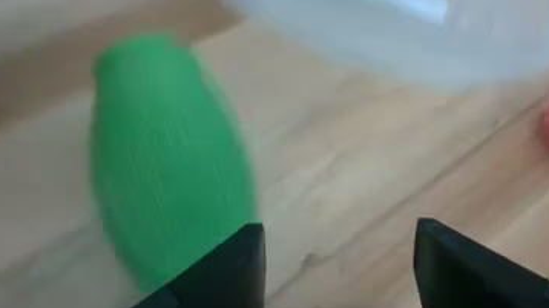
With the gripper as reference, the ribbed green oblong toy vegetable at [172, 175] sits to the left.
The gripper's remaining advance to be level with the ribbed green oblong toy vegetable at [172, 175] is 2.8 cm.
